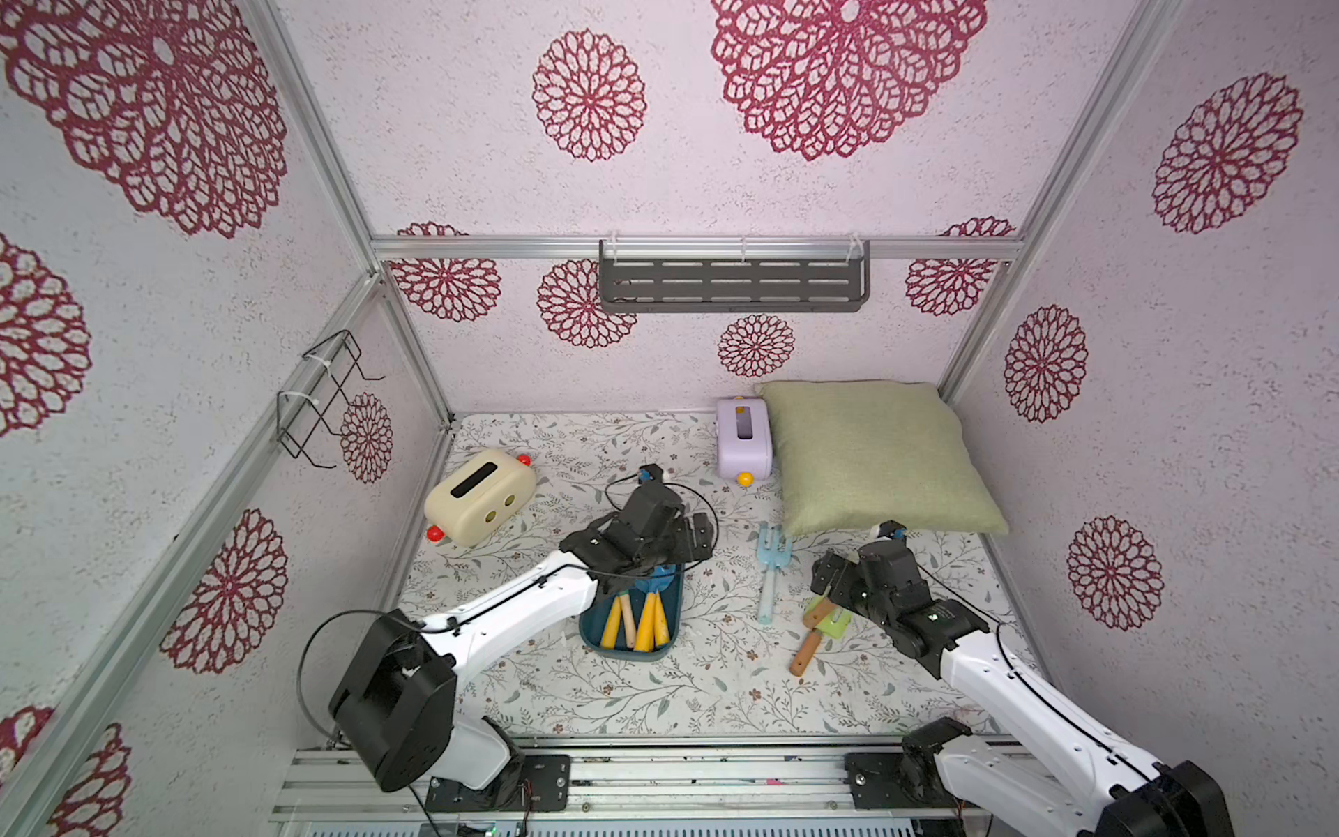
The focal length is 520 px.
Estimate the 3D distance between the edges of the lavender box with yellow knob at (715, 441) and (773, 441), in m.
0.120
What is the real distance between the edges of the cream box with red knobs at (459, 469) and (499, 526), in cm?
13.3
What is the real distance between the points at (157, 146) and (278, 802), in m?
0.856
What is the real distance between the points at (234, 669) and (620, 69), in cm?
97.9
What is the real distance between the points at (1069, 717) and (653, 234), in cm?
89.1
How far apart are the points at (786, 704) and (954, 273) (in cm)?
87.1
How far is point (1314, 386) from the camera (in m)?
0.547
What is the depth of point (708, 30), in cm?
72.5
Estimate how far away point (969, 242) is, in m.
0.964
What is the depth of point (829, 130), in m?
0.824
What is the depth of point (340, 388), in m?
0.835
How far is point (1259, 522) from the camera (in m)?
0.599
